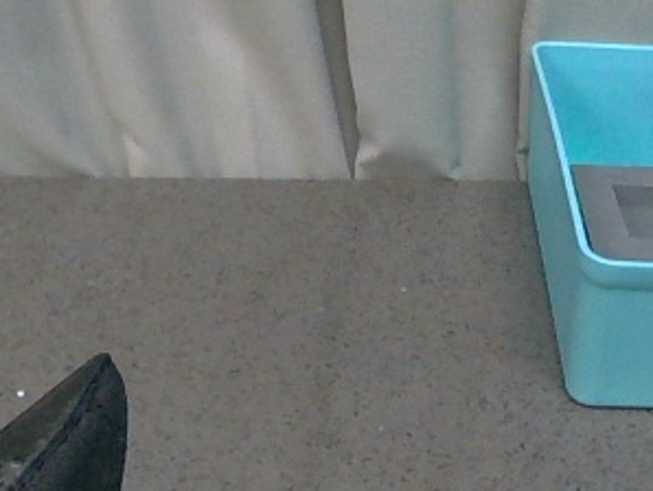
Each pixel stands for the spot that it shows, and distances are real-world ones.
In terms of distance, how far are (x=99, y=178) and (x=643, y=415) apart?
1.328 feet

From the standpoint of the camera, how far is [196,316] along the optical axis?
0.514 meters

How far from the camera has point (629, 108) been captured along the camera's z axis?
1.925 ft

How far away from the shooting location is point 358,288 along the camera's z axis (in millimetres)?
533

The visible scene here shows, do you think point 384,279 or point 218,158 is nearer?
point 384,279

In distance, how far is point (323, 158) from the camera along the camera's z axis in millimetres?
621

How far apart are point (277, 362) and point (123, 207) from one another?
0.193 meters

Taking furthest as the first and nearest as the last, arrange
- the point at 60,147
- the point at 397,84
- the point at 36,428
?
the point at 60,147
the point at 397,84
the point at 36,428

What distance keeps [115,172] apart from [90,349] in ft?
0.617

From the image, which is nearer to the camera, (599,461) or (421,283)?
(599,461)

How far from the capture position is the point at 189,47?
0.588 m

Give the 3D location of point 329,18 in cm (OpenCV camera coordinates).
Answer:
(0.3, -14.8, 56.7)

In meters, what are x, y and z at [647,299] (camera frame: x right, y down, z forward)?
(0.146, 0.025, 0.389)

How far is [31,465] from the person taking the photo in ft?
0.264

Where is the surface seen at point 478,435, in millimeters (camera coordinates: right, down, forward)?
(76, 94, 434)

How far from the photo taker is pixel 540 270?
540 millimetres

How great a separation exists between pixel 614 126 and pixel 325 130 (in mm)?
202

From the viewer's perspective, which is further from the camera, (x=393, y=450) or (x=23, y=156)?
(x=23, y=156)

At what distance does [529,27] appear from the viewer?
0.560 m

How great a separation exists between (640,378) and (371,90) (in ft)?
0.838

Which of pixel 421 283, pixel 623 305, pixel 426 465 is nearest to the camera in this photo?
pixel 623 305

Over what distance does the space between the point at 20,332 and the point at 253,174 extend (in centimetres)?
20.4

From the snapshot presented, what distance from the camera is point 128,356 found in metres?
0.490
